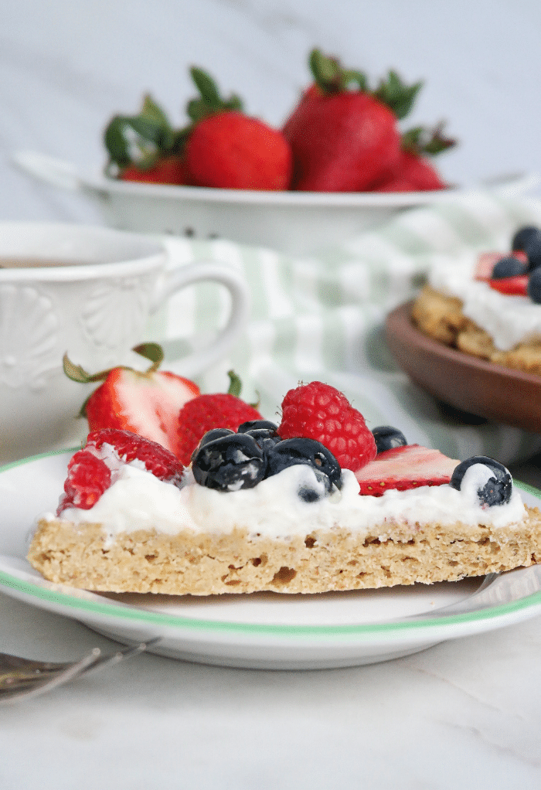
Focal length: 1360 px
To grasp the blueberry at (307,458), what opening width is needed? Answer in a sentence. The blueberry at (307,458) is approximately 1.6 cm in width.
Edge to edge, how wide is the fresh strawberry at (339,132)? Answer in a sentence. The fresh strawberry at (339,132) measures 3.9 cm across.
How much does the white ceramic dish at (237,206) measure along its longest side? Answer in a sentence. Judging from the image, the white ceramic dish at (237,206) is about 17.2 cm long.
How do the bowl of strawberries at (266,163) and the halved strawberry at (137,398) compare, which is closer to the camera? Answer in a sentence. Depth-wise, of the bowl of strawberries at (266,163) and the halved strawberry at (137,398), the nearer is the halved strawberry.
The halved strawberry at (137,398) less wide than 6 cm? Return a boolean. True
